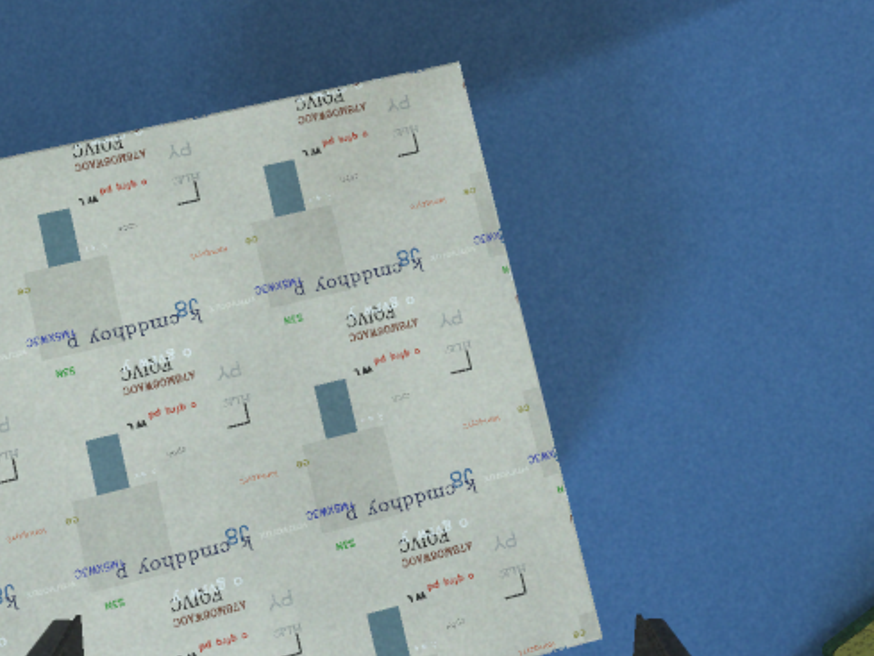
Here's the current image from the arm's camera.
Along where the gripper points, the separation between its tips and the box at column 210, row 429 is 0.073 m.
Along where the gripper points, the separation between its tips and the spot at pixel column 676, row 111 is 0.206 m.
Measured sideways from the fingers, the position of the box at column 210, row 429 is 0.036 m left.
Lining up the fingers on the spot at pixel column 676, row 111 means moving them 0.117 m right and 0.081 m up.
